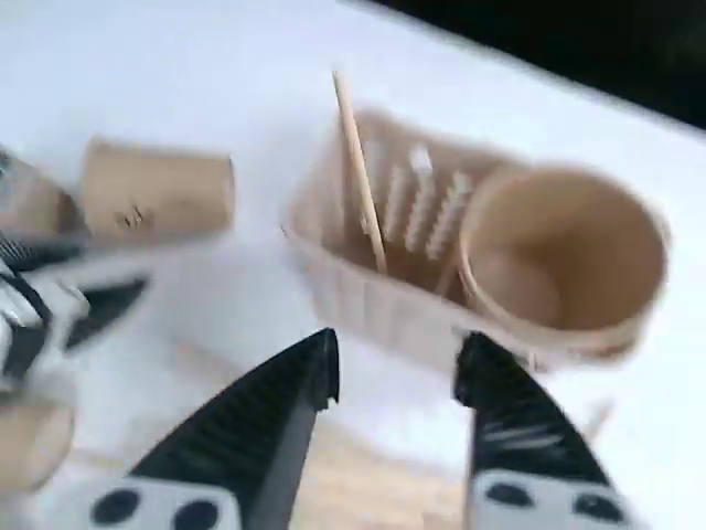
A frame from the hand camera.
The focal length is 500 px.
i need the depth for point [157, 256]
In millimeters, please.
Depth: 366 mm.
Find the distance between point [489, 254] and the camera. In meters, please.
About 0.359 m from the camera.
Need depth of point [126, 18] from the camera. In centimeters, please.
About 44.8 cm from the camera.
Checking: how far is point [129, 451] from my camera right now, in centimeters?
That's 32.0 cm.
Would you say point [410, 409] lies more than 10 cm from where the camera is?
yep
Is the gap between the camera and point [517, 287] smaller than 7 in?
nope
